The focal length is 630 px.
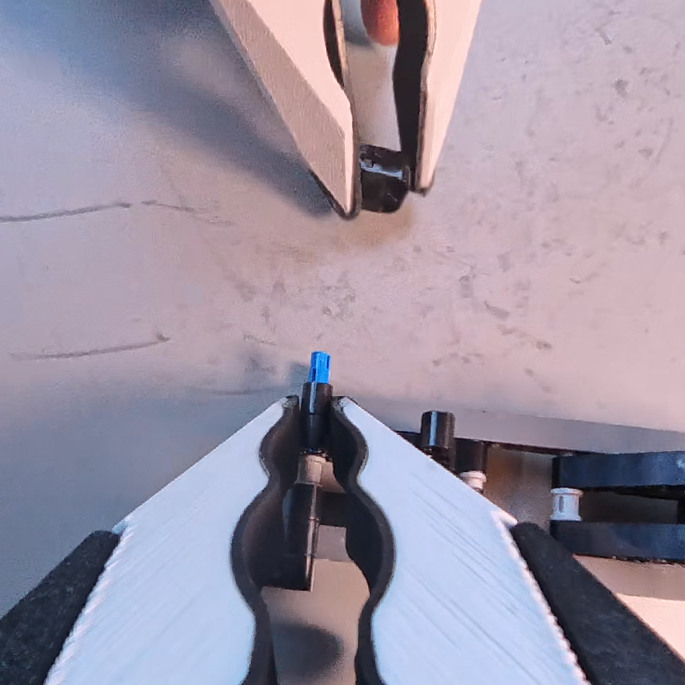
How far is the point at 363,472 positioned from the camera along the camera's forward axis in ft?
0.35

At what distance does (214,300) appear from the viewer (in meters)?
0.17

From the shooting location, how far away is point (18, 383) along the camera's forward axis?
0.492 ft

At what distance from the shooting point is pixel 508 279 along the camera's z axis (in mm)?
185

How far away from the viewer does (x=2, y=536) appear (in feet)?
0.45

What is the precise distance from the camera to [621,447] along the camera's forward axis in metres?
0.16

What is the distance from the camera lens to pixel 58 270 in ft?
0.53

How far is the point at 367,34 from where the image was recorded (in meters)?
0.20

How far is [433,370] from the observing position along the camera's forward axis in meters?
0.17
